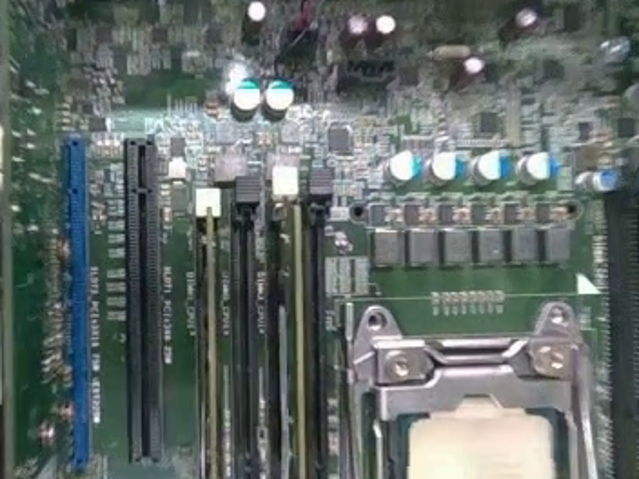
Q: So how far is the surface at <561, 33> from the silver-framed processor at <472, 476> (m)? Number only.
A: 0.136
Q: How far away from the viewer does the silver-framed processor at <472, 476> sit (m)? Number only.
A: 0.209
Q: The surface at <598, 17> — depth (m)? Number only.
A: 0.230
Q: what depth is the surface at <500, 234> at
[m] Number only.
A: 0.215
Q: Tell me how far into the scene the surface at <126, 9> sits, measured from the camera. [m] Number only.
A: 0.205
